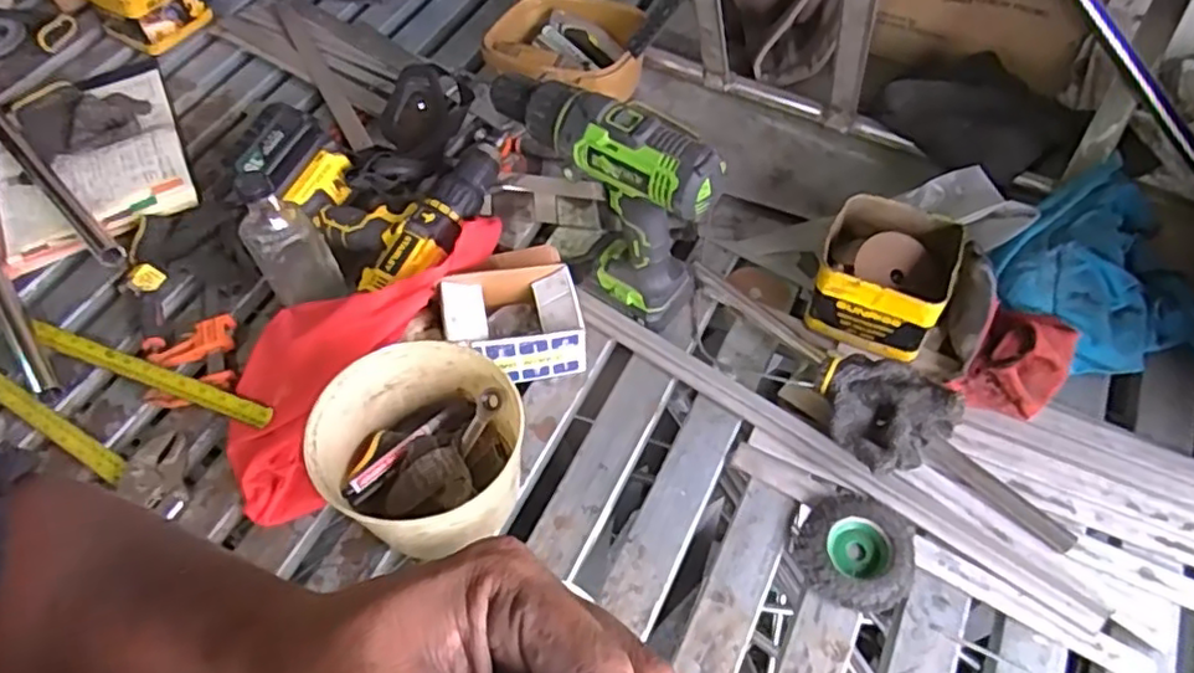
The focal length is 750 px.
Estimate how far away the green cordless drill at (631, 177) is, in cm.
70.6
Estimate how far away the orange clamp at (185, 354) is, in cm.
75.7
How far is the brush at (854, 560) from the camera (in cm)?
63.7
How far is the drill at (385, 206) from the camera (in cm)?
81.0
